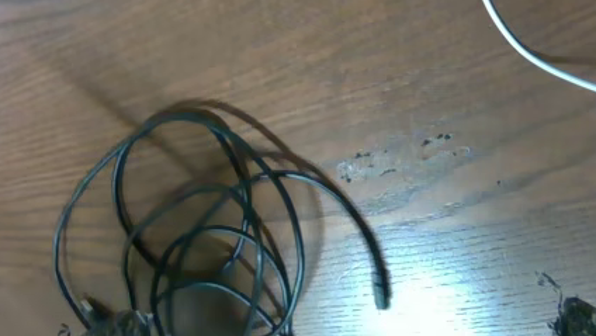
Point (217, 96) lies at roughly 0.315 metres from the camera.
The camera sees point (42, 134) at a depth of 0.392 metres.
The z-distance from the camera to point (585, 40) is 0.217 metres.
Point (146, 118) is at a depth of 0.344 metres.
